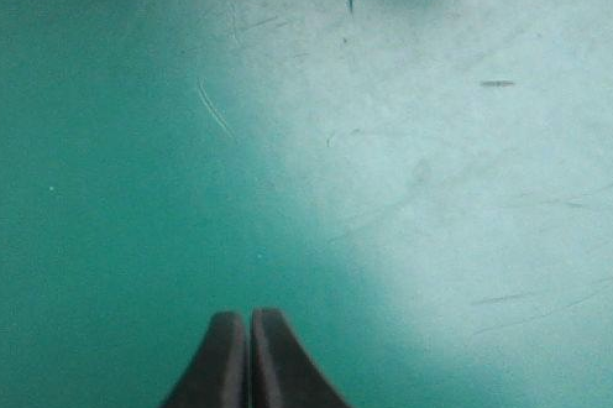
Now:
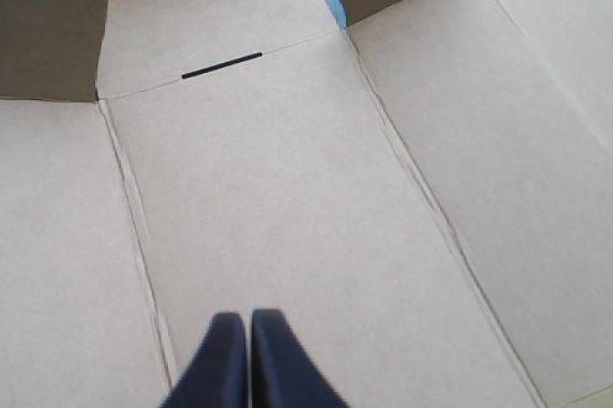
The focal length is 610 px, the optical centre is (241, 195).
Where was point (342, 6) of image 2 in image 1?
out of view
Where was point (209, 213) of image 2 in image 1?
out of view
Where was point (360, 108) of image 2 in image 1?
out of view
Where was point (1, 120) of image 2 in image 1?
out of view
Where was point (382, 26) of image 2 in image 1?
out of view
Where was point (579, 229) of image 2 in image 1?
out of view
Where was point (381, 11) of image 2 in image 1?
out of view
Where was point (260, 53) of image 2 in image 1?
out of view
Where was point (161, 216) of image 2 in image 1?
out of view
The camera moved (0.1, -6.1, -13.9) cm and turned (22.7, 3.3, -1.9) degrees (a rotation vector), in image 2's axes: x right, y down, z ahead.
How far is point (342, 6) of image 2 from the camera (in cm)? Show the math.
Same point in image 1: out of view, so can't triangulate
Depth by eye ≈ 43.8 cm
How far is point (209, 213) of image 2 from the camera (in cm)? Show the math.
Same point in image 1: out of view, so can't triangulate
Depth by eye ≈ 38.3 cm
